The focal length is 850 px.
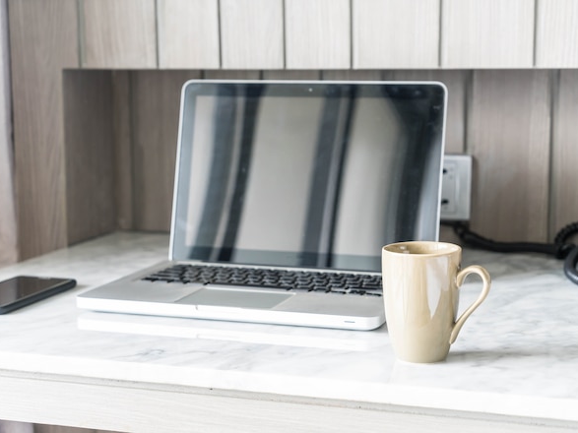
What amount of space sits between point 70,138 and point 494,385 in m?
0.92

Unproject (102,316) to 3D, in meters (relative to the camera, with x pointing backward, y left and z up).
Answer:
(-1.03, 0.22, -0.12)

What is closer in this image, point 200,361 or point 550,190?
point 200,361

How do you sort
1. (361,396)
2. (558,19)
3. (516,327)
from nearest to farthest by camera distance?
(361,396) → (516,327) → (558,19)

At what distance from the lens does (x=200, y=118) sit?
129 cm

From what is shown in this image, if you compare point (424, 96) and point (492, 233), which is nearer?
point (424, 96)

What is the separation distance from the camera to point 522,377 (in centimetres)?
81

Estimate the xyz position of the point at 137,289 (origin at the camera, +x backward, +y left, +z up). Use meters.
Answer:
(-1.09, 0.19, -0.09)

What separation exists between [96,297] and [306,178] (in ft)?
1.19

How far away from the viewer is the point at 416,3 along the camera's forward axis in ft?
3.96

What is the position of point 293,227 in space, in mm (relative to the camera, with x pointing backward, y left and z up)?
(-1240, -7, -16)

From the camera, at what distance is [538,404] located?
755 mm

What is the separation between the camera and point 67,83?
4.71 feet

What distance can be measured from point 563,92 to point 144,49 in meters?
0.67

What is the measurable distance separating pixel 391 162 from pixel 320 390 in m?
0.48

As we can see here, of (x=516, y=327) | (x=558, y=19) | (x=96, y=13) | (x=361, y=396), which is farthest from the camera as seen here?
(x=96, y=13)

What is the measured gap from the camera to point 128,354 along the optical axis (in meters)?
0.89

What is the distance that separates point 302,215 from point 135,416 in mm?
446

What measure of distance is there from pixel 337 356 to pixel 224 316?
0.18 m

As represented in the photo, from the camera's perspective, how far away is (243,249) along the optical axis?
4.13 ft

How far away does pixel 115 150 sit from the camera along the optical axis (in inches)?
62.5

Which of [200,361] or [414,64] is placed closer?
[200,361]

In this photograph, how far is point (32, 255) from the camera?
1452 millimetres
